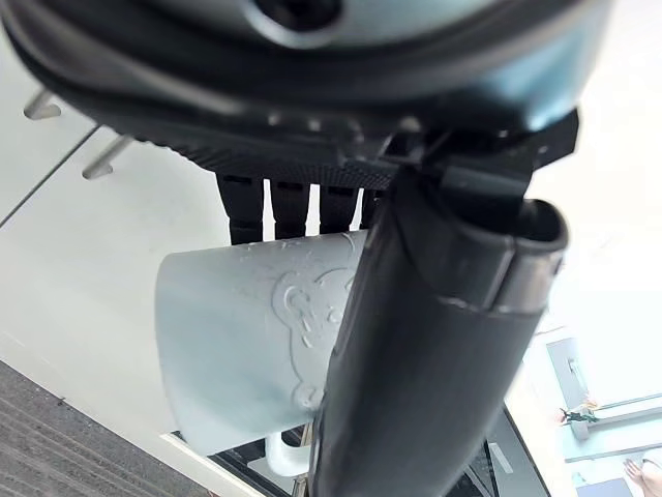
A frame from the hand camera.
[INFO] measured depth of the spot at x=243, y=182: 4.9 in.
[INFO] the spot at x=249, y=180 vs the spot at x=398, y=84 closest: The spot at x=398, y=84.
[INFO] estimated 3D distance, the spot at x=514, y=315 to the spot at x=243, y=182: 4.2 in.
[INFO] the spot at x=374, y=441 depth estimate: 2.6 in.
